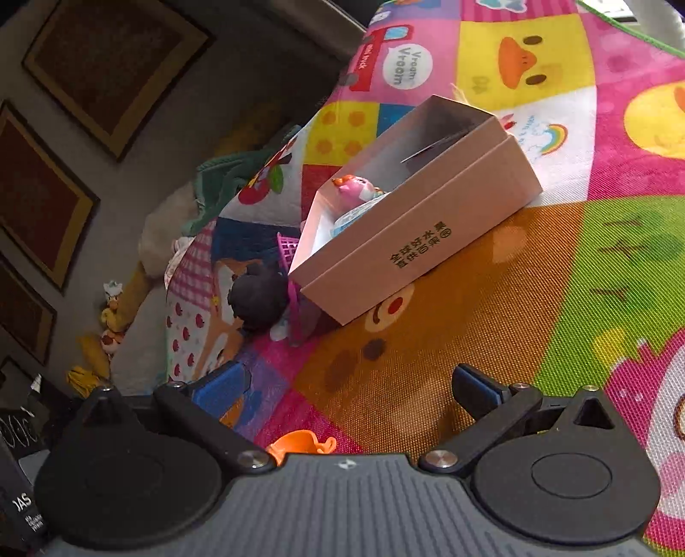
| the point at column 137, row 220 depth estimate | 48.5 in |
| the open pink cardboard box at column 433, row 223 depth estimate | 8.4 in |
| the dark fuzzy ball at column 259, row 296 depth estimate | 14.6 in |
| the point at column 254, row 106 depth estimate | 37.5 in |
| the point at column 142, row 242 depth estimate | 42.1 in |
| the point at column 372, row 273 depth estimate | 9.6 in |
